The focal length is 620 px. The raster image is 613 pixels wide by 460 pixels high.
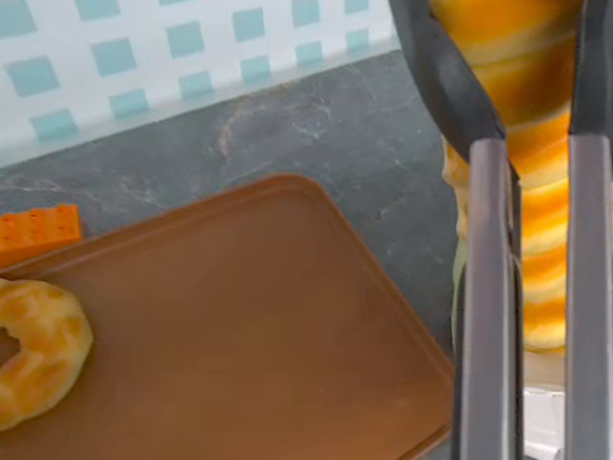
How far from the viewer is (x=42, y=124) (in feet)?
2.160

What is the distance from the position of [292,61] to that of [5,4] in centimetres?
24.5

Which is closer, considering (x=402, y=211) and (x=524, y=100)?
(x=524, y=100)

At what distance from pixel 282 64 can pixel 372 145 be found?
152mm

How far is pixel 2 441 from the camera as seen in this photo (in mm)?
469

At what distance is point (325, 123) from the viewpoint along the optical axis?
64.9 centimetres

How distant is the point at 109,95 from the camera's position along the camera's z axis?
66.7cm

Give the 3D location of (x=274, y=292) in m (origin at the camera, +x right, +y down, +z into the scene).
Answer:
(-0.018, 0.046, 0.527)

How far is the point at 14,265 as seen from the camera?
0.541 meters

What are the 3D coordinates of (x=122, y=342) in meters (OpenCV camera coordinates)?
(-0.116, 0.075, 0.508)

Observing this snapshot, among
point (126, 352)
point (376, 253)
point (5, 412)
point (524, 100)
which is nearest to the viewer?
point (524, 100)

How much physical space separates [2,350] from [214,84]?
0.309m

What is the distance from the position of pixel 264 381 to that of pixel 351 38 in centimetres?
40.8

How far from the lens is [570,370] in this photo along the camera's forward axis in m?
0.074

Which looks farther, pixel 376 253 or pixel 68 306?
pixel 376 253

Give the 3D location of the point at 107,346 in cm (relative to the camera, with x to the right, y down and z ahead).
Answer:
(-12.4, 7.7, 50.5)

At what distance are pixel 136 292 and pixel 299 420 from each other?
0.511 feet

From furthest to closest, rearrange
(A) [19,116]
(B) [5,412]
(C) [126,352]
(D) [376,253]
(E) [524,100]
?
(A) [19,116], (D) [376,253], (C) [126,352], (B) [5,412], (E) [524,100]

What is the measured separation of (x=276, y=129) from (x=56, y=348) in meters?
0.261

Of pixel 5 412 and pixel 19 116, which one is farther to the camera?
pixel 19 116

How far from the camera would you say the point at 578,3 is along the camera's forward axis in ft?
0.385

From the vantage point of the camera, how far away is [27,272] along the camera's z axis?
542 mm

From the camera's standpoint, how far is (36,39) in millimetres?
610
